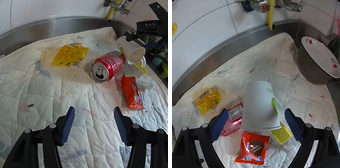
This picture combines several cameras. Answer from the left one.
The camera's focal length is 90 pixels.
what depth is the yellow wrapper seen at (x=70, y=55) at
In cm, please. -> 22.2
How far is the yellow label seen at (x=141, y=68) from me, looking through this camera in cm? -> 26.1
depth of the orange snack packet seen at (x=132, y=93)
In cm, please. -> 20.6
Which of the two, the red soda can seen at (x=108, y=67) or point (x=160, y=71), is further from the camera? -> point (x=160, y=71)
How far away does point (x=38, y=132) sit from the point where this was shot in cm? -> 7.1
